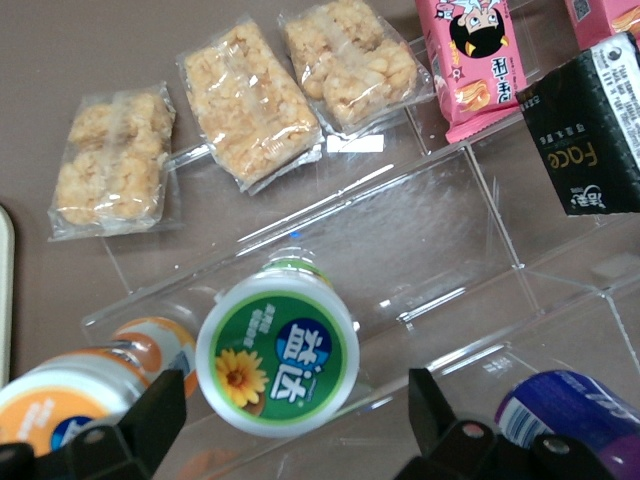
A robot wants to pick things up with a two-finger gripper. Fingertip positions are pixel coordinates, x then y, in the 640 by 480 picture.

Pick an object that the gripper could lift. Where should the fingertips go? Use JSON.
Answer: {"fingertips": [[193, 306], [375, 364]]}

